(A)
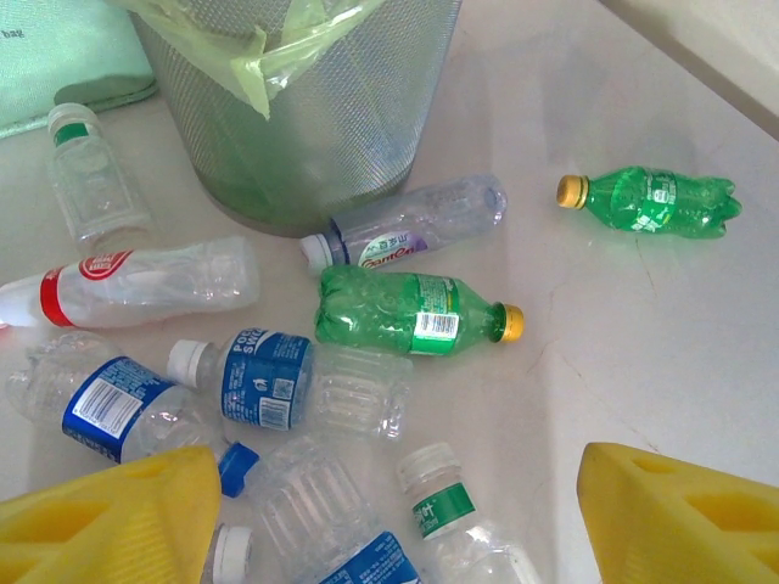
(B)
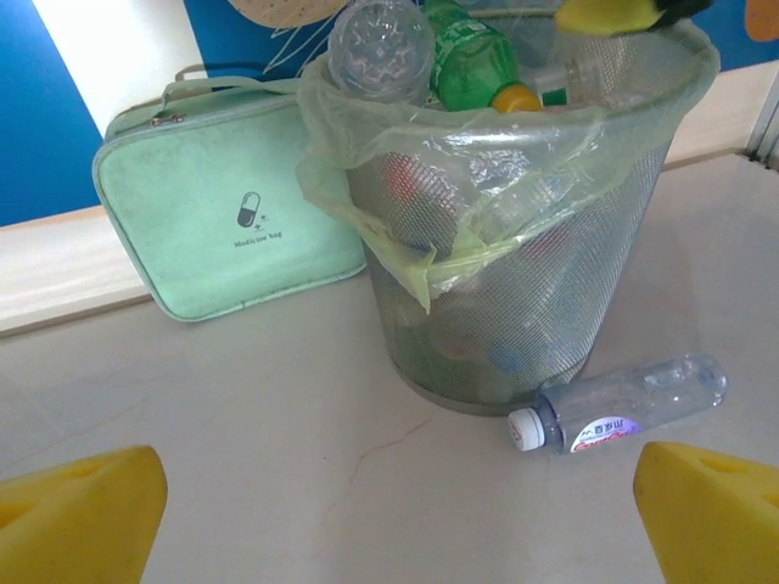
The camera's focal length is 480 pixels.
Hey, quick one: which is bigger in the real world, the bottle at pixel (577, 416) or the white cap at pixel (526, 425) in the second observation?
bottle
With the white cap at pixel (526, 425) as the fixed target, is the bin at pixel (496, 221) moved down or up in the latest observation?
down
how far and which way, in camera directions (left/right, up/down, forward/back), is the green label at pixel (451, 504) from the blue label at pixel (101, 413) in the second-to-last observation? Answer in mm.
207 right, 58 down, 10 forward
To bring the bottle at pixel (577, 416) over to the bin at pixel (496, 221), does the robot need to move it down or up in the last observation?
up
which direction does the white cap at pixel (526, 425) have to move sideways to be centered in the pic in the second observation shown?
left
